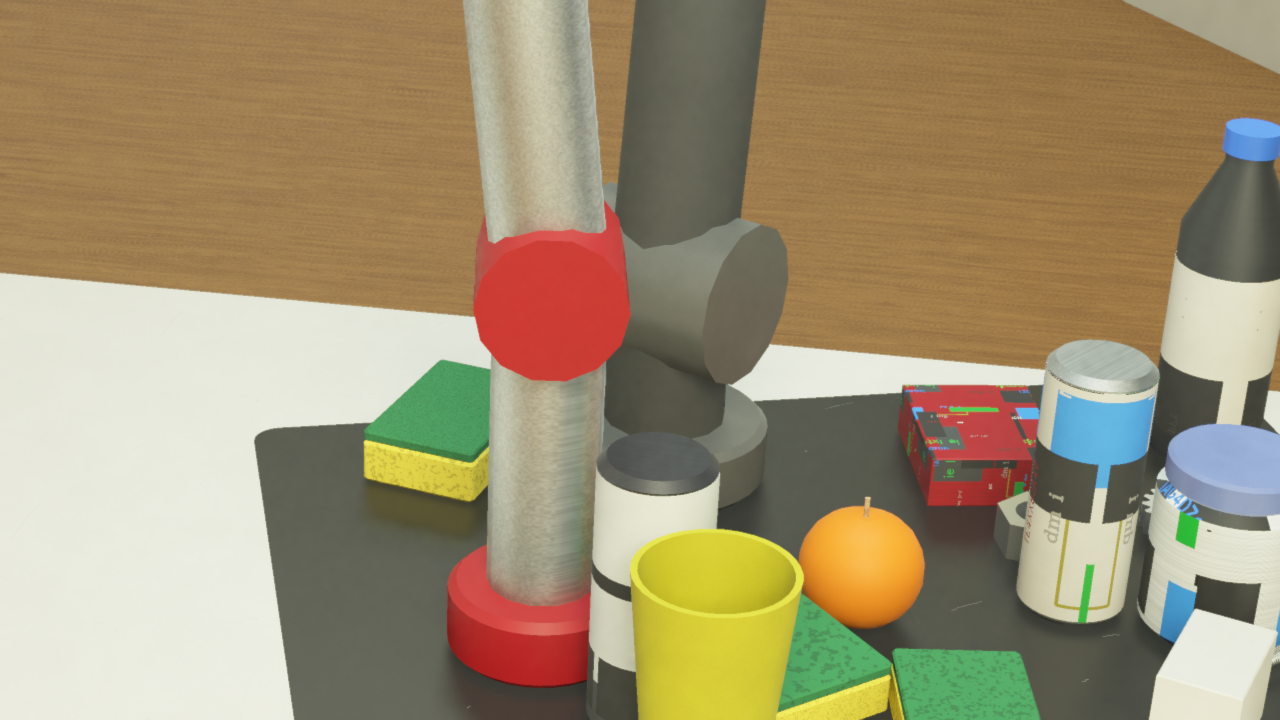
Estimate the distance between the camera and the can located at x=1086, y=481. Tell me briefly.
Roughly 1111 mm.
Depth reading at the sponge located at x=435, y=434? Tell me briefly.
Roughly 1237 mm from the viewpoint.
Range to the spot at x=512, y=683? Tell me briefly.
1076 mm or so.
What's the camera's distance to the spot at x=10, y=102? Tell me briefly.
Estimated at 4298 mm.
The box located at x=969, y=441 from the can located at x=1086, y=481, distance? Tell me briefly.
Roughly 153 mm in a straight line.
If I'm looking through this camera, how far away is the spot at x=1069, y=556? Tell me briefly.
Around 1129 mm.
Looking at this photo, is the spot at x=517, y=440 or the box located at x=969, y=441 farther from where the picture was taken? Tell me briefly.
Farther: the box located at x=969, y=441
